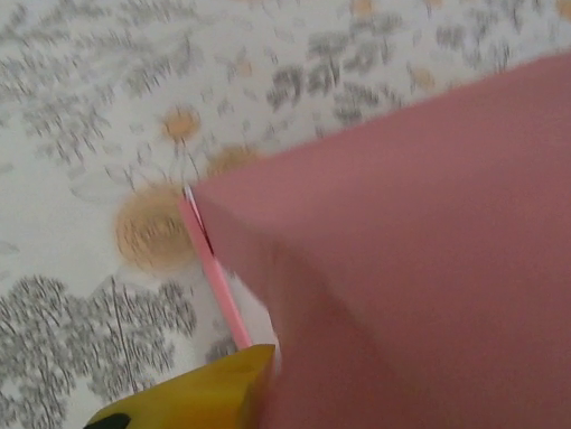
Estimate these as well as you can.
Depth to the spot at (x=96, y=22), please. Measure in meters. Answer: Looks like 0.234 metres.
Relative to the spot at (x=177, y=385), how far back does the spot at (x=121, y=195) sit? Measure in meters. Answer: Depth difference is 0.119 metres.
Tell me if the pink card near (x=445, y=269) is beyond 0.099 metres from the camera. Return a boolean. Answer: true
Depth of the spot at (x=220, y=280) from the viewer? Measure in meters. Answer: 0.178 metres from the camera.
what is the distance from camera to the spot at (x=562, y=193) minus the distance to the spot at (x=217, y=292)
Measure in meters. Answer: My estimate is 0.034 metres.
